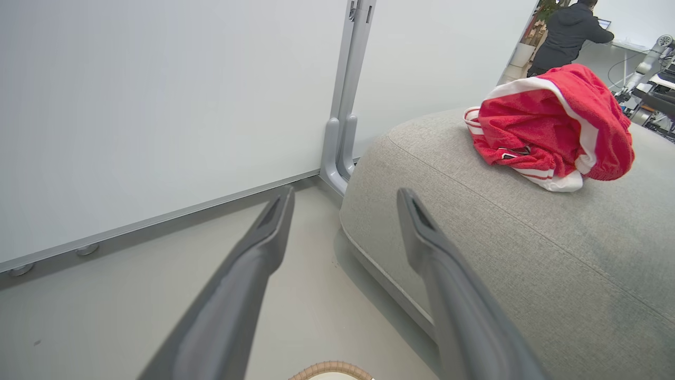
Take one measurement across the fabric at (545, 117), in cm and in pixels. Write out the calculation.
Actual span ≈ 14.6 cm
Opposite edges: (533, 77), (568, 191)
Span in the image = √((568 - 533)² + (191 - 77)²) = 119 px
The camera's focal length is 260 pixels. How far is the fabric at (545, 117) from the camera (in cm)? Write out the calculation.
Depth = focal length × actual span / span in the image = 260 × 14.6 / 119 = 31.9 cm
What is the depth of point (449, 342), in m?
0.061
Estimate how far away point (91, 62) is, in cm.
32.8
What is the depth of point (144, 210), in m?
0.488
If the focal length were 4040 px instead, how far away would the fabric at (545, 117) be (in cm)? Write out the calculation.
Depth = focal length × actual span / span in the image = 4040 × 14.6 / 119 = 495.7 cm
